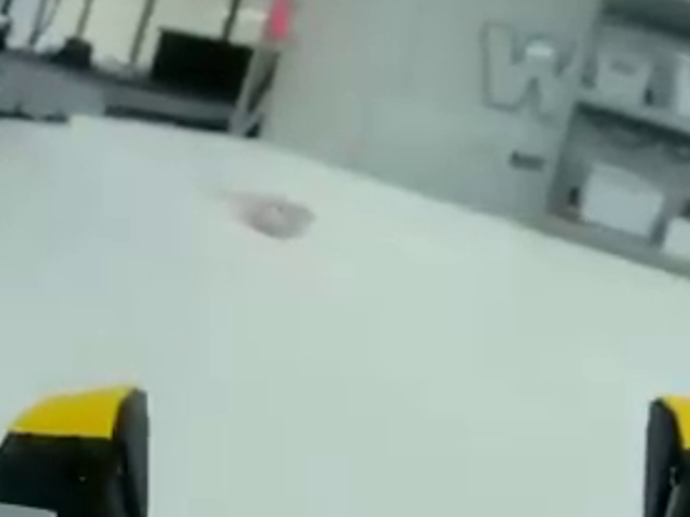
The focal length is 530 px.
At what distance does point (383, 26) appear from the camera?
2773 millimetres

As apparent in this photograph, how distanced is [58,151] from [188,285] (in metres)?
0.34

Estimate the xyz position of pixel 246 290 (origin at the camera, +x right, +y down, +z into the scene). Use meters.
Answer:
(-0.065, 0.022, 0.346)

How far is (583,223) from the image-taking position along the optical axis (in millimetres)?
2202

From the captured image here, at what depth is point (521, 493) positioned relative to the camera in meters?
0.20

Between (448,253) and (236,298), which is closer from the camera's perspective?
(236,298)

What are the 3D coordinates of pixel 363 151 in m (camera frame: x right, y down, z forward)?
(0.105, -0.601, 2.934)

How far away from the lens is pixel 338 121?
115.58 inches

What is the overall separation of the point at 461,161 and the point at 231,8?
2.35 m

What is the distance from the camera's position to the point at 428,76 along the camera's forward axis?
2756 millimetres

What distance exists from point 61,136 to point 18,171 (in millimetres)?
241

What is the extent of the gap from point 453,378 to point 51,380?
214mm

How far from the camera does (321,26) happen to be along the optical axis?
9.434ft

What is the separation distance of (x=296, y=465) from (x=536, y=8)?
2.89m

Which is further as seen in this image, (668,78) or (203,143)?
(668,78)

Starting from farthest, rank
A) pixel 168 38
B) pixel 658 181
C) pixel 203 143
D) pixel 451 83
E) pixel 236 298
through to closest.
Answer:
pixel 168 38 > pixel 451 83 > pixel 658 181 > pixel 203 143 > pixel 236 298

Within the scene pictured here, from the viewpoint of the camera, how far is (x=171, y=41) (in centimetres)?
363.5

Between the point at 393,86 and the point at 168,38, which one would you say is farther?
the point at 168,38

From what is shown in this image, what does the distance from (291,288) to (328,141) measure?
2683mm

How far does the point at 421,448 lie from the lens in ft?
0.73

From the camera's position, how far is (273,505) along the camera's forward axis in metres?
0.17

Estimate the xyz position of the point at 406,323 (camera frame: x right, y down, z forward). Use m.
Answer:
(0.043, 0.046, 0.372)

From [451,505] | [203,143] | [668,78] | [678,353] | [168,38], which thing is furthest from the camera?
[168,38]
